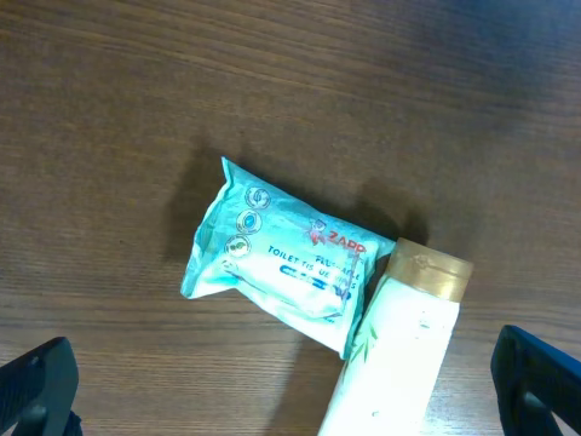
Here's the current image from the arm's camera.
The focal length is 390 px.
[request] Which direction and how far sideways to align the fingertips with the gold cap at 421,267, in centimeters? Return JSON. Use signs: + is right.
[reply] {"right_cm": 8.6}
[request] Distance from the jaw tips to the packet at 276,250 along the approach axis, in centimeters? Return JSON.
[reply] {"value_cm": 11.9}
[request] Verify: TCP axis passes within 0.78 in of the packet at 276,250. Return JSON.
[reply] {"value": false}
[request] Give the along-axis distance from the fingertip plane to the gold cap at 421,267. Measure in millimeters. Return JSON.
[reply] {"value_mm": 123}
